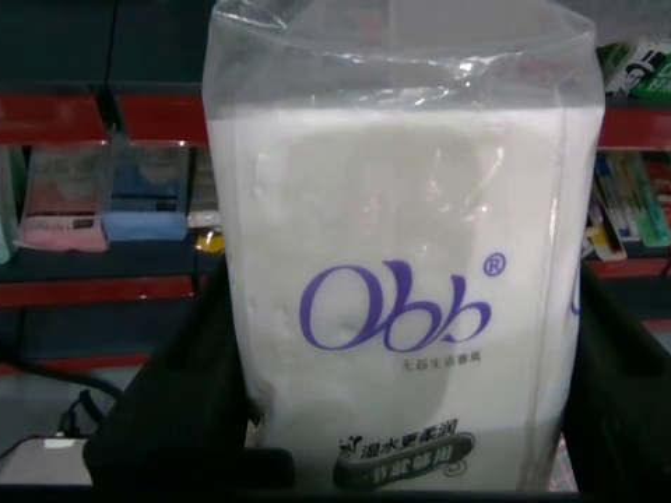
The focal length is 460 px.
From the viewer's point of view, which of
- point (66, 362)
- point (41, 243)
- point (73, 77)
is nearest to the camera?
point (73, 77)

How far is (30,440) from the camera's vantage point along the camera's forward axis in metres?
0.98

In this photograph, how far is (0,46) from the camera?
0.33 m

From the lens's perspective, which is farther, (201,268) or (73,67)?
(201,268)

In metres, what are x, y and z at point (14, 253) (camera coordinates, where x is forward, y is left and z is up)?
(0.678, 0.466, -0.003)

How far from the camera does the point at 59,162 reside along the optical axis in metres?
0.71

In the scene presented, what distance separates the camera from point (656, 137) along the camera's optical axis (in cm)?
40.5

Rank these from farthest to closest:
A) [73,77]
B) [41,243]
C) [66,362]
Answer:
1. [66,362]
2. [41,243]
3. [73,77]

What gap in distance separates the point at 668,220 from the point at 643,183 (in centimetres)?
8.2

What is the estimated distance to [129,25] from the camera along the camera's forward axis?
1.157 feet

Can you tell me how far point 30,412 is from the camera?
1011mm

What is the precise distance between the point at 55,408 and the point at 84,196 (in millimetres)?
579

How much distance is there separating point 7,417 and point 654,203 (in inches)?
55.03

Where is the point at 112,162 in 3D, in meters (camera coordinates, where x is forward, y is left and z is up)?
(0.723, 0.347, 0.137)

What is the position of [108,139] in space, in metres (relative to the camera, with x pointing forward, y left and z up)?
(0.356, 0.174, 0.086)

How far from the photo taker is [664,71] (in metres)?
0.37

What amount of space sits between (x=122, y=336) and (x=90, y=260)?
36.9cm

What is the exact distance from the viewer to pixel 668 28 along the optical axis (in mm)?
356

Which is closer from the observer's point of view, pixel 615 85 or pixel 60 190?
pixel 615 85

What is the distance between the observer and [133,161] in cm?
72.7

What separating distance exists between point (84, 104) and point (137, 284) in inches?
16.78

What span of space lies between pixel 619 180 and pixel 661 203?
0.287ft

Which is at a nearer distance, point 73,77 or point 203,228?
point 73,77
